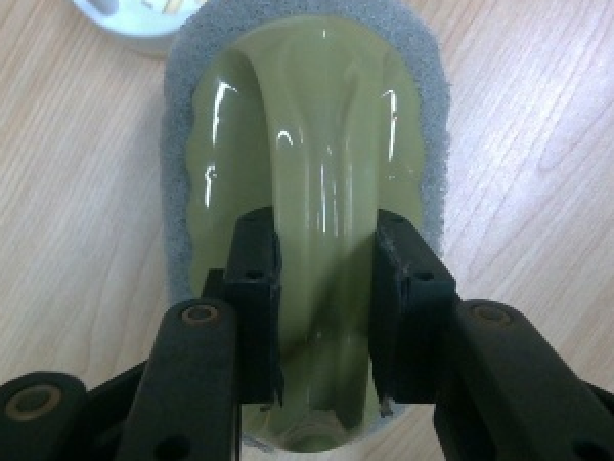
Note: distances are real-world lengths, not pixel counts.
- The spot at pixel <25, 105> is how far from the spot at pixel <610, 271>?
- Looks like 25.3 centimetres.
- The spot at pixel <610, 355> is how far from the spot at pixel <565, 289>?
- Looks like 3.4 centimetres.
- The spot at pixel <508, 99> is how far from the spot at pixel <48, 359>?
- Looks like 22.5 centimetres.
- How far is the spot at pixel <610, 355> from where the picture was taken?
- The depth is 19.0 centimetres.
- Distance of the spot at pixel <565, 289> from the lens?
- That's 18.7 centimetres.
- So how far away from us is the spot at pixel <580, 445> in this picture?
- About 5.1 centimetres.
